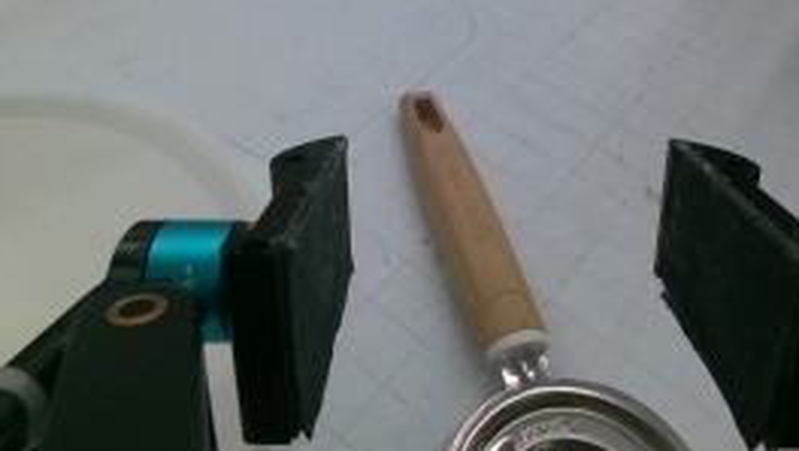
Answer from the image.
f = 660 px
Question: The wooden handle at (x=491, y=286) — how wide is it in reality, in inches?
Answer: Best guess: 0.8 in.

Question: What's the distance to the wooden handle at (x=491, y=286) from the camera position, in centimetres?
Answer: Roughly 20.6 cm.

